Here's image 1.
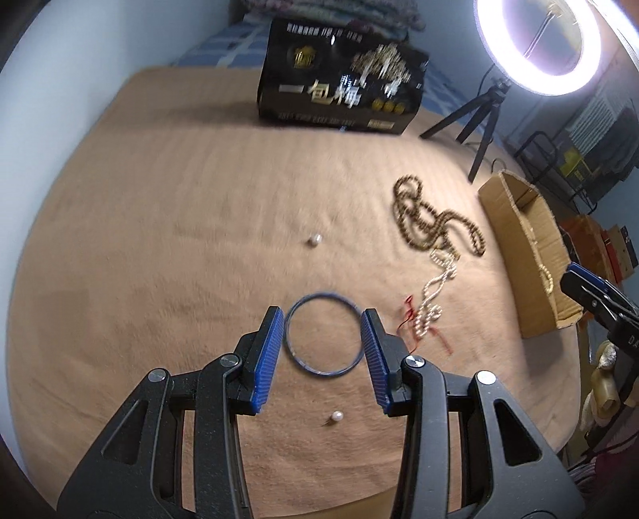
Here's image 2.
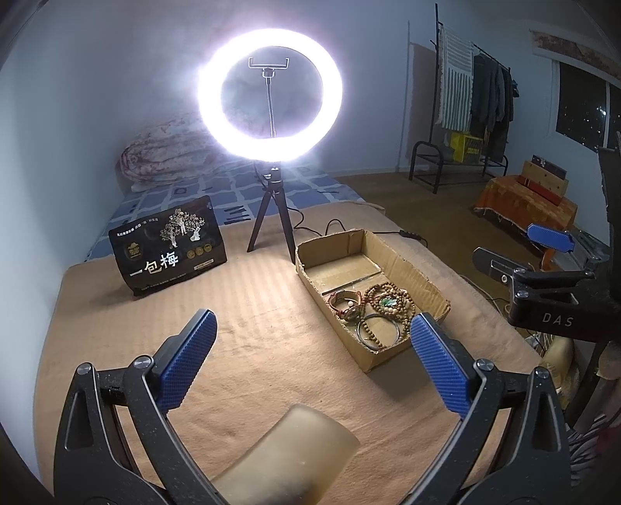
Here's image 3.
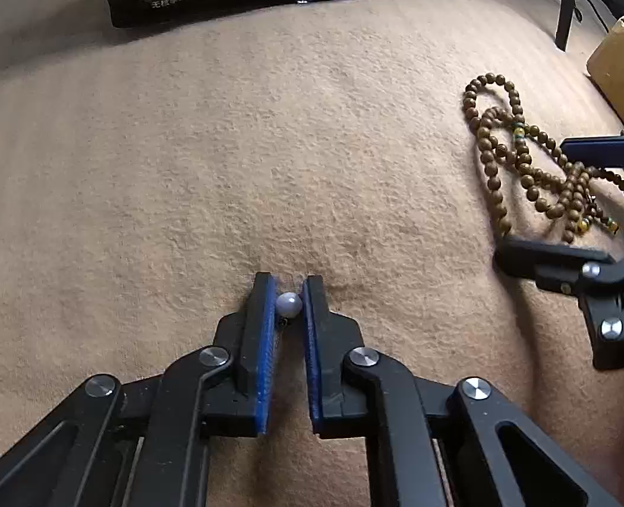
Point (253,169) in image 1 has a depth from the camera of 25.3 centimetres.
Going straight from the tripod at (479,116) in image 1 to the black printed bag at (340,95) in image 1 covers 29.1 centimetres.
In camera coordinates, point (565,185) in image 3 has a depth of 15.7 centimetres.
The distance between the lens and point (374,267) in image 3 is 13.3 centimetres.
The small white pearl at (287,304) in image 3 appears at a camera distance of 11.8 centimetres.
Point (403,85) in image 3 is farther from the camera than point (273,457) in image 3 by 6.8 centimetres.
